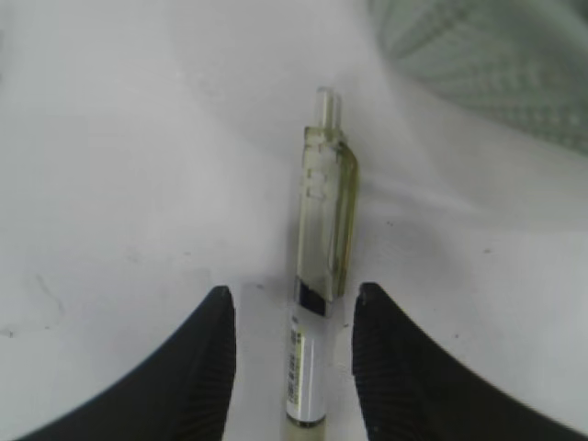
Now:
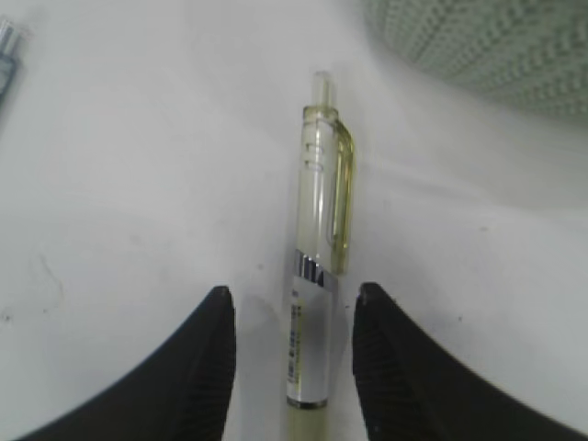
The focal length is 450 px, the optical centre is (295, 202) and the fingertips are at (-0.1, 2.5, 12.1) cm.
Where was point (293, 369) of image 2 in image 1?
[293, 391]
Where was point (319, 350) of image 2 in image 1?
[318, 373]
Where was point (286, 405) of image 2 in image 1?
[286, 420]
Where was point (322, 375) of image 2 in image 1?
[320, 396]
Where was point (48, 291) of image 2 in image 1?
[47, 309]
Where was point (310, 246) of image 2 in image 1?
[311, 275]
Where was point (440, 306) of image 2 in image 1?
[438, 324]
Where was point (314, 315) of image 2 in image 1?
[314, 341]
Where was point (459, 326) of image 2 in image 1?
[456, 342]
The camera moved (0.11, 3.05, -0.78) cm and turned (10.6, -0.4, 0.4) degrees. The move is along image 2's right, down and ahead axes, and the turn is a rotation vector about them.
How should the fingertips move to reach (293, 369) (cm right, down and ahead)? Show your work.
Same point in image 1: (293, 391)
Lens distortion: small
Without the rotation = (293, 391) rotated by (-10.6, 0.4, -0.4) degrees = (298, 499)
Parallax in y = 499 - 369 = 130 px
Pixels from centre = 499 - 202 = 297 px
Depth = (focal length × move down - pixels from centre × move ahead) / parallax = (450 × 3.05 - 297 × (-0.78)) / 130 = (1372.5 - (-231.66)) / 130 = 1604.16 / 130 = 12.3 cm
Right of the camera = (x - centre x) × depth / focal length = (293 - 295) × 12.3 / 450 = -0.1 cm
Down from the camera = (y - centre y) × depth / focal length = (369 - 202) × 12.3 / 450 = 4.6 cm
From the fingertips = (right, down, depth) - fingertips = (-0.1, 4.6, 12.3) - (-0.1, 2.5, 12.1) = (0.0, 2.1, 0.2) cm
If I closed now, would that point be between the fingertips? no
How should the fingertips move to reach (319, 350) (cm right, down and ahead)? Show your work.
Same point in image 1: (318, 373)
Lens distortion: small
Without the rotation = (318, 373) rotated by (-10.6, 0.4, -0.4) degrees = (325, 477)
Parallax in y = 477 - 350 = 127 px
Pixels from centre = 477 - 202 = 275 px
Depth = (focal length × move down - pixels from centre × move ahead) / parallax = (450 × 3.05 - 275 × (-0.78)) / 127 = (1372.5 - (-214.5)) / 127 = 1587 / 127 = 12.5 cm
Right of the camera = (x - centre x) × depth / focal length = (319 - 295) × 12.5 / 450 = 0.7 cm
Down from the camera = (y - centre y) × depth / focal length = (350 - 202) × 12.5 / 450 = 4.1 cm
From the fingertips = (right, down, depth) - fingertips = (0.7, 4.1, 12.5) - (-0.1, 2.5, 12.1) = (0.8, 1.6, 0.4) cm
If I closed now, would that point be between the fingertips? maybe
